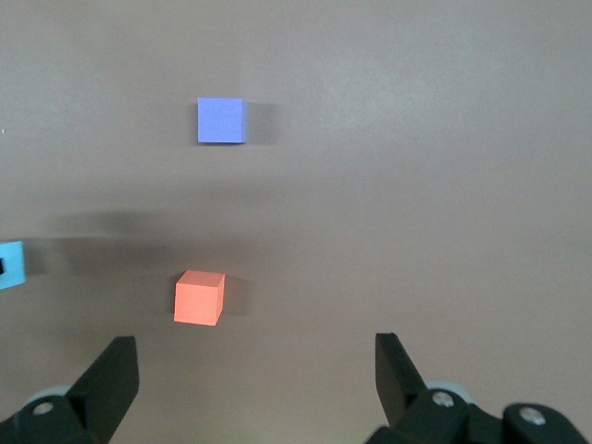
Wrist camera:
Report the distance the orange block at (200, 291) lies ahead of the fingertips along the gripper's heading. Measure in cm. I'd say 41.7 cm.
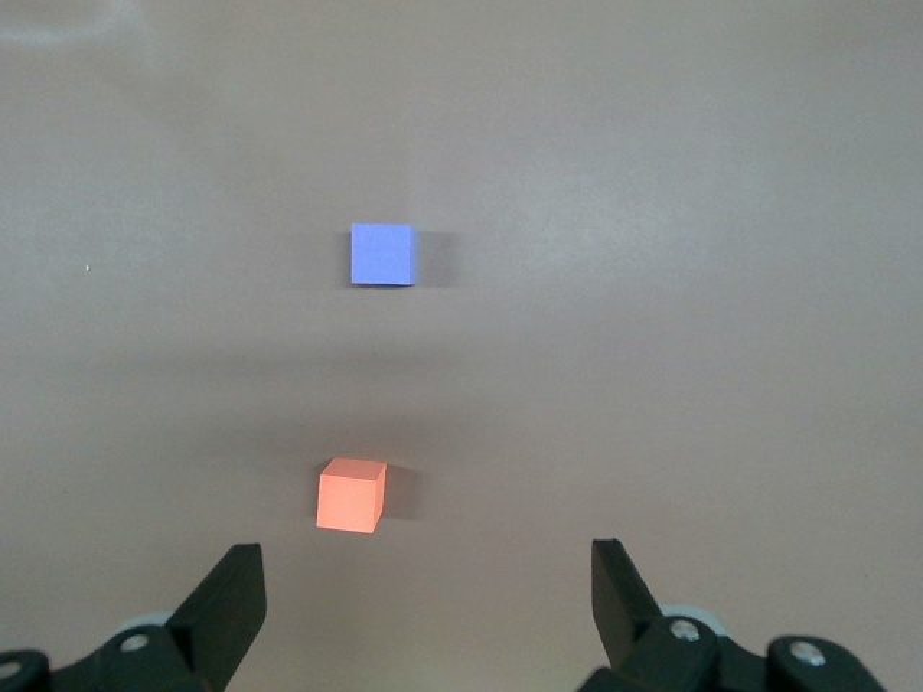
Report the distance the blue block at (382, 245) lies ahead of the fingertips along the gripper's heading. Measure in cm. I'd say 41.4 cm.
